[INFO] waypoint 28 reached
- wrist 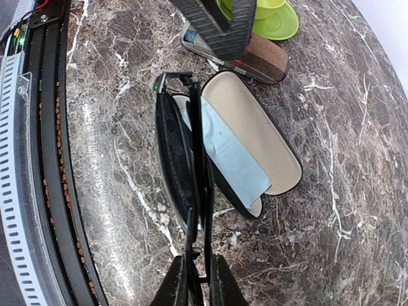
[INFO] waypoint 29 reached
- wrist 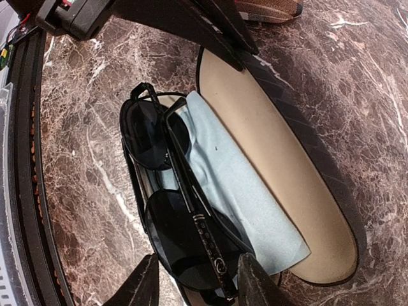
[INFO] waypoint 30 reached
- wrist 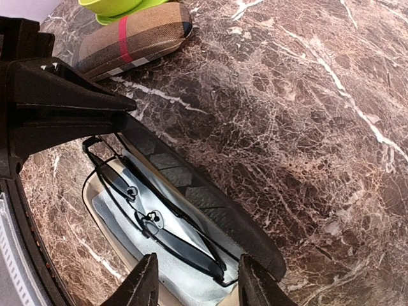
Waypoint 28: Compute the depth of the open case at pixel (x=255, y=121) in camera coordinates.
It's about 23.7 centimeters away.

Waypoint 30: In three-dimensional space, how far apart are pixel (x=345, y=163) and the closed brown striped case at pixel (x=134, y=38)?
It comes to 22.1 centimeters.

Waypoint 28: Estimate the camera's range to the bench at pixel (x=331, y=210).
Roughly 26.8 centimeters from the viewpoint.

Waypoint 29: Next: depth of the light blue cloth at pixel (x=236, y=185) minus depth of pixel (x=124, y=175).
Depth difference is -3.7 centimeters.

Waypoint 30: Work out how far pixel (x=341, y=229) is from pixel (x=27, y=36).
Around 25.6 centimeters.

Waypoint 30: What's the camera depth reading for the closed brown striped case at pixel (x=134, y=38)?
Roughly 19.2 centimeters from the viewpoint.

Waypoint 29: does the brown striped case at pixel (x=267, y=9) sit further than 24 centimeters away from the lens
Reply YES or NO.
NO

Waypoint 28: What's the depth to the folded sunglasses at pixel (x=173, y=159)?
Depth: 10.2 centimeters.

